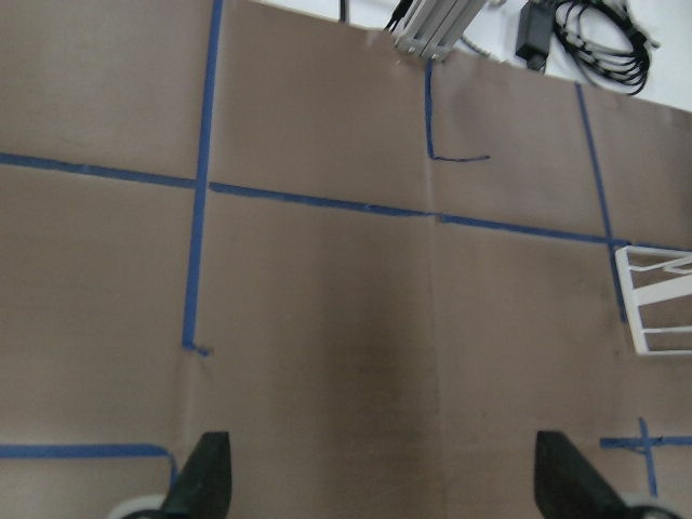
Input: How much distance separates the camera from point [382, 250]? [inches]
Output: Point [382, 250] appears at a camera distance of 19.2 inches.
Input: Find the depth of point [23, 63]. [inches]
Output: From the lens, point [23, 63] is about 17.3 inches away.
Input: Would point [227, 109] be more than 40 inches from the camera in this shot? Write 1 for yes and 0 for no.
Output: 0
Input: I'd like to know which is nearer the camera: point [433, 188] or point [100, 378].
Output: Of point [433, 188] and point [100, 378], the lower depth value goes to point [100, 378].
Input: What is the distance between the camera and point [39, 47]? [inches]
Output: Along the camera's viewing axis, point [39, 47] is 17.5 inches out.
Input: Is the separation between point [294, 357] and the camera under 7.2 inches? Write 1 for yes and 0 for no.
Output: 0
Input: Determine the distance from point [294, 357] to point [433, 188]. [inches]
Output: Point [433, 188] lies at a distance from point [294, 357] of about 8.6 inches.
